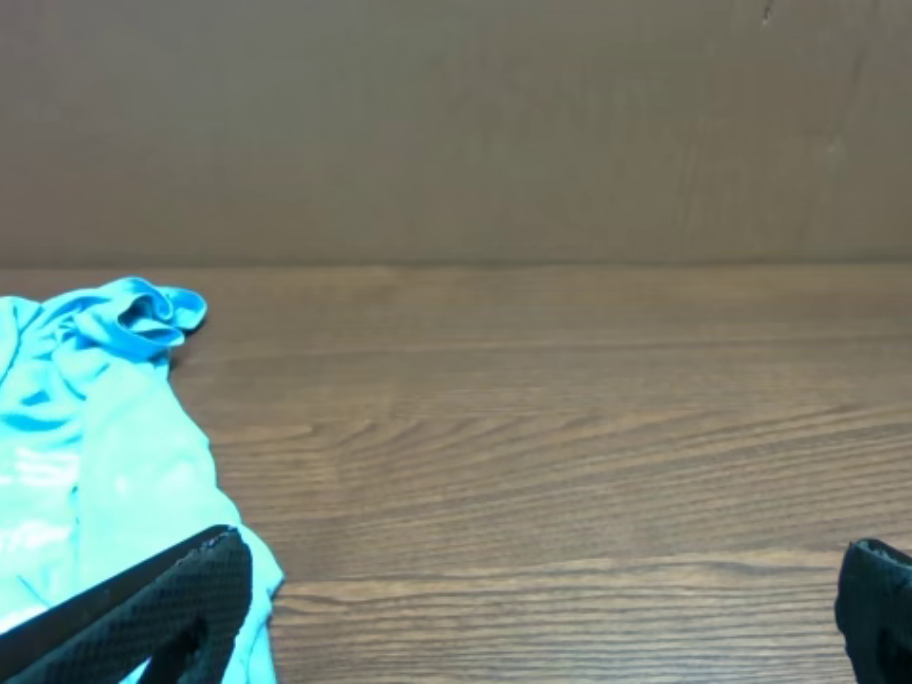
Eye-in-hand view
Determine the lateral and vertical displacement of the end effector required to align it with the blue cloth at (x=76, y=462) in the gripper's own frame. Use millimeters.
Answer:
left by 259 mm, down by 134 mm
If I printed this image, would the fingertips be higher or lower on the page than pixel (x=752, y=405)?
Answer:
lower
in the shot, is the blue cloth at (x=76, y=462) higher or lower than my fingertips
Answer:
higher
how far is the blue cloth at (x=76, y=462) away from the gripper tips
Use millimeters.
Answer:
about 354 mm
